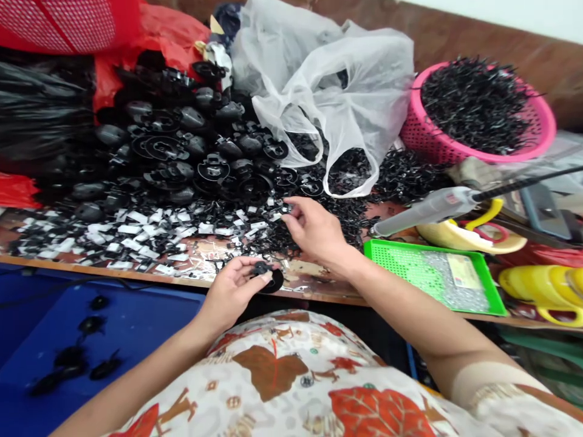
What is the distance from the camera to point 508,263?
18.01 inches

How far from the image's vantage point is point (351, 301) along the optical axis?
35.0 centimetres

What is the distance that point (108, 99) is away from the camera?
0.304 m

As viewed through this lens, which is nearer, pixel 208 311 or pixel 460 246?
pixel 208 311

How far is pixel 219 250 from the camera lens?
1.197 feet

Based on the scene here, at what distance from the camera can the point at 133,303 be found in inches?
26.72

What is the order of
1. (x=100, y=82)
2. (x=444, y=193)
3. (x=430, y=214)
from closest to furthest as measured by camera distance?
(x=444, y=193)
(x=430, y=214)
(x=100, y=82)

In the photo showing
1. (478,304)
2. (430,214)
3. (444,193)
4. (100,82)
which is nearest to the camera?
(444,193)

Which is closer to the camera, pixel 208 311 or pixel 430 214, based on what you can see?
pixel 208 311

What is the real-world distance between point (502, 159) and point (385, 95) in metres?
0.315

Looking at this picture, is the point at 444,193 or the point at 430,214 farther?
the point at 430,214

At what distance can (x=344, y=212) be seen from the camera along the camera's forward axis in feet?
1.419

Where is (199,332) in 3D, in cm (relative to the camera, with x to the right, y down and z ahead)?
(-11.0, 17.9, 22.6)

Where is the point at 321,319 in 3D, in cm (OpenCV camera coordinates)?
(5.6, 25.3, 36.8)

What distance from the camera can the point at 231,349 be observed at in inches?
8.20

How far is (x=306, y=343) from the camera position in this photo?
247mm

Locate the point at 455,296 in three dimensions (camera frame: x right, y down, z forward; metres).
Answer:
(0.318, 0.201, 0.383)

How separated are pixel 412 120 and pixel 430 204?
14.38 inches

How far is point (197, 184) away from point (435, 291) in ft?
1.726

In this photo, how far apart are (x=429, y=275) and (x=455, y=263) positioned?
72 mm

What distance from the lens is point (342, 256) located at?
10.22 inches

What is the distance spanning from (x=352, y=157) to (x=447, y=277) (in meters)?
0.394

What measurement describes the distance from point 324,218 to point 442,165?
0.404m
